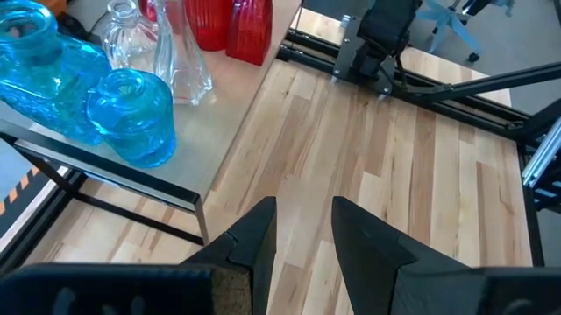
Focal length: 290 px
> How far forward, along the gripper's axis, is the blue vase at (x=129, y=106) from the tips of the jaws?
13.2 centimeters.
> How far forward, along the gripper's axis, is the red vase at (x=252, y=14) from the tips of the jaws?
27.4 centimeters.
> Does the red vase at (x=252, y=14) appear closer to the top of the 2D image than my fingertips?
Yes.
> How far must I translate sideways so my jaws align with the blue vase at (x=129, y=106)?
13.4 centimeters to the left.
